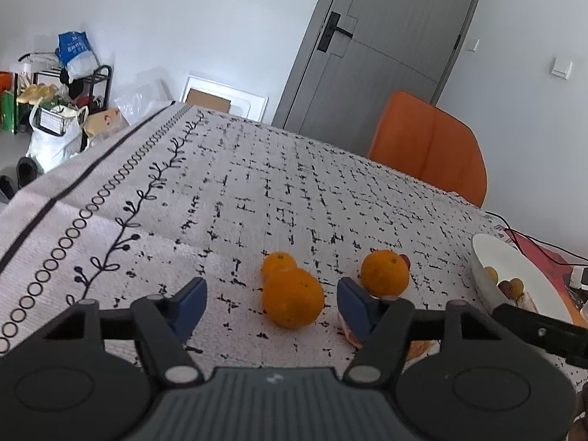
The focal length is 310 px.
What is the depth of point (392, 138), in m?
0.736
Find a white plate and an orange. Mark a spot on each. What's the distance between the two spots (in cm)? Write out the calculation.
White plate: pixel (489, 251), depth ≈ 35.1 cm
Orange: pixel (294, 299), depth ≈ 17.6 cm
Offset across the image ≈ 28.4 cm
Depth offset = 35.1 − 17.6 = 17.5 cm
Total distance = √(offset across the image² + depth offset²) = √(28.4² + 17.5²) = 33.4 cm
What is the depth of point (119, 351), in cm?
13.3
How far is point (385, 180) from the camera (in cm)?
49.9
